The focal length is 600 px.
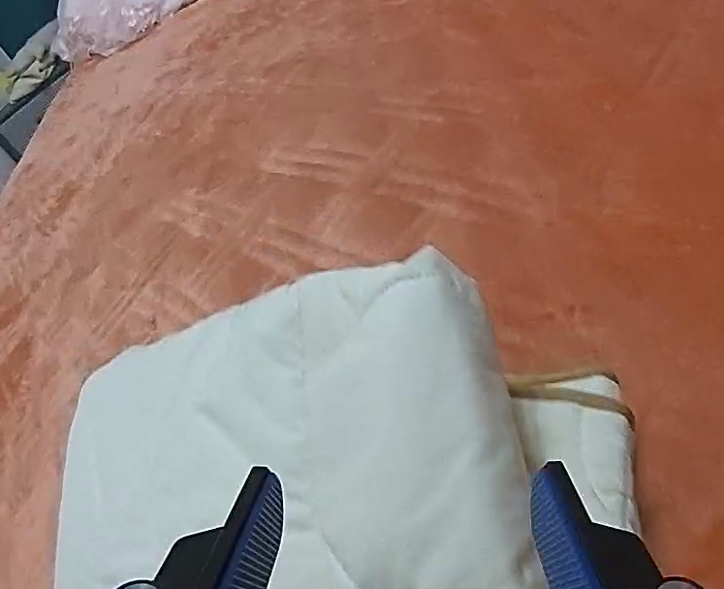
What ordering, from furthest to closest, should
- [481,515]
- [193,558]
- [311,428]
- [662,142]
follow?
1. [662,142]
2. [311,428]
3. [481,515]
4. [193,558]

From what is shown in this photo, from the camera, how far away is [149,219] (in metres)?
0.632

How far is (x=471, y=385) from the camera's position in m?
0.168

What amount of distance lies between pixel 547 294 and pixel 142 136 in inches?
26.28

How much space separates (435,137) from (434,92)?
0.071 m

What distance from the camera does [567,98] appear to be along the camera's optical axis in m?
0.450

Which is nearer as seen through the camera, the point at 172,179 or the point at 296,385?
the point at 296,385

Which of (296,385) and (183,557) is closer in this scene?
(183,557)

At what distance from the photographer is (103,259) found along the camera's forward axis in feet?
2.065

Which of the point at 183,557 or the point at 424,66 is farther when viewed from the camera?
the point at 424,66

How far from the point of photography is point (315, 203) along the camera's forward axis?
1.657ft

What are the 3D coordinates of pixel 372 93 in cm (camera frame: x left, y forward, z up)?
(-0.9, 58.4, 20.2)

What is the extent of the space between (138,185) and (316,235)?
348 mm

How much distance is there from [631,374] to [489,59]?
1.193ft

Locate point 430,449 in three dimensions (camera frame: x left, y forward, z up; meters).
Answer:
(-0.019, 0.161, -0.042)

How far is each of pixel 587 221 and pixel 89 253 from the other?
548mm

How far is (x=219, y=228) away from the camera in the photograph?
21.73 inches

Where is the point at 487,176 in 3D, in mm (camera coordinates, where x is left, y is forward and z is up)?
(-91, 432, 88)

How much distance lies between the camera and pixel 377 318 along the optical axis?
0.189m

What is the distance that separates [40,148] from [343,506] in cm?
116.3

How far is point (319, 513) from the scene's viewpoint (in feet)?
0.554

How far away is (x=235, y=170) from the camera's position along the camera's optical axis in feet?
1.996

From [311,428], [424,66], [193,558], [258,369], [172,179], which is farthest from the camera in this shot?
[172,179]
